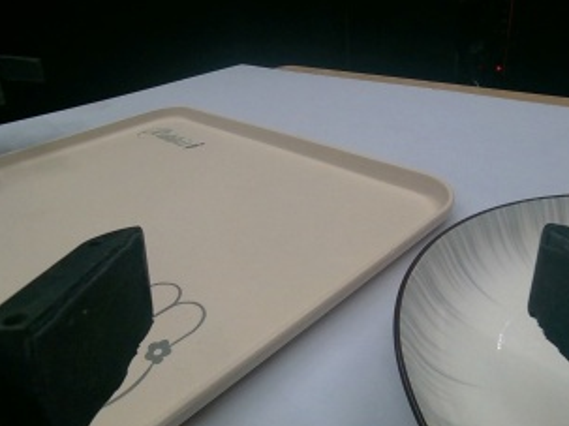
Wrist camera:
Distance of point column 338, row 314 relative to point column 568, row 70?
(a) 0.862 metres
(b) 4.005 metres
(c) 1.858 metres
c
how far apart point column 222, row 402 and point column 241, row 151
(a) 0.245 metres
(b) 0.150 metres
a
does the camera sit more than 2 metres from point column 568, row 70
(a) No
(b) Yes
a
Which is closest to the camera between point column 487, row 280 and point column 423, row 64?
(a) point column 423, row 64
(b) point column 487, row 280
b
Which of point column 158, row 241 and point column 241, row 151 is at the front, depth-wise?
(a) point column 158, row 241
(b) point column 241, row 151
a
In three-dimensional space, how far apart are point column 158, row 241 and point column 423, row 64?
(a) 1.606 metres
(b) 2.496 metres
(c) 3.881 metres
a
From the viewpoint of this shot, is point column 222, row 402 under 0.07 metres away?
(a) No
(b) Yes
a
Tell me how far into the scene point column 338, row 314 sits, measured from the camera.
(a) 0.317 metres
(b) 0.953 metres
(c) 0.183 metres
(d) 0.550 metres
c
